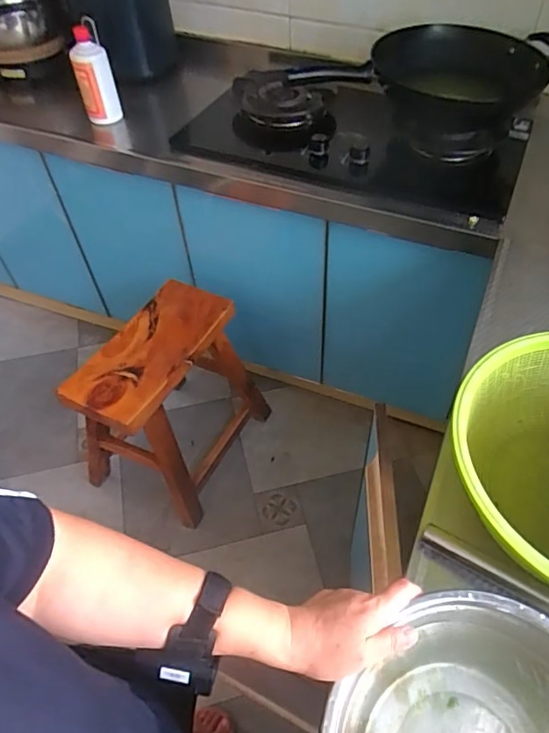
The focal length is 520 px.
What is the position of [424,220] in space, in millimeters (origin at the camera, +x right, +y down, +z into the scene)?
(296, -276, 990)

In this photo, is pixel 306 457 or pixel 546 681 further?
pixel 306 457

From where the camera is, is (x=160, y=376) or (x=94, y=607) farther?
(x=160, y=376)

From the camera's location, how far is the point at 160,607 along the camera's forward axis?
0.385 metres

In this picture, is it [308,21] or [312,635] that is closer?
[312,635]

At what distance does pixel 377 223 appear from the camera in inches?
41.58

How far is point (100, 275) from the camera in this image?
1.643 meters

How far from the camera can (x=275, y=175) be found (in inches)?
44.41

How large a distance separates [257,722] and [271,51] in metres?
1.713

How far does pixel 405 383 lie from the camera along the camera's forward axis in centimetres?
130.6

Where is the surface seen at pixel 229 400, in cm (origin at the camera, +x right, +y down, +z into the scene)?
(-13.4, 11.8, 168.3)

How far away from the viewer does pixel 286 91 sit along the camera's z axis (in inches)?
48.72

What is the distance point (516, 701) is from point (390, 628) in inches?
5.75

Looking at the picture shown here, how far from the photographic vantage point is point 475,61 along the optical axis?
1131 millimetres

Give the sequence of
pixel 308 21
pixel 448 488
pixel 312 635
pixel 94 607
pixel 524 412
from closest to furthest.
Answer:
pixel 94 607, pixel 312 635, pixel 448 488, pixel 524 412, pixel 308 21

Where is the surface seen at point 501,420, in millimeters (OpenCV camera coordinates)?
(306, 75, 666)

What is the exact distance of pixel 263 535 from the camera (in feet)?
4.531

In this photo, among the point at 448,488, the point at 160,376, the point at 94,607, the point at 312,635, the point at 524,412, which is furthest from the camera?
the point at 160,376

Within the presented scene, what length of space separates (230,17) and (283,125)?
514 millimetres

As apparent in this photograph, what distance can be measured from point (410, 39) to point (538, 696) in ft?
4.097

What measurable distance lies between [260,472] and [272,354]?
34.7 cm

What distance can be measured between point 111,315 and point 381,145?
1.032 meters

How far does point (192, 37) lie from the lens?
62.61 inches
